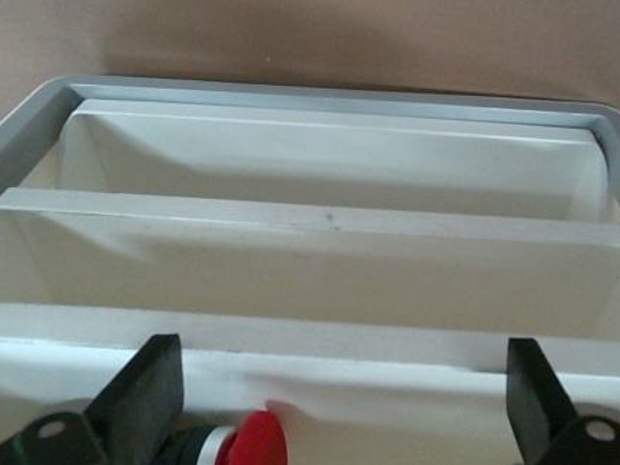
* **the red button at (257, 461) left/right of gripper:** left
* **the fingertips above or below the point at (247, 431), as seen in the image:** above
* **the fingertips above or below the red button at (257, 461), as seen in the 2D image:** above
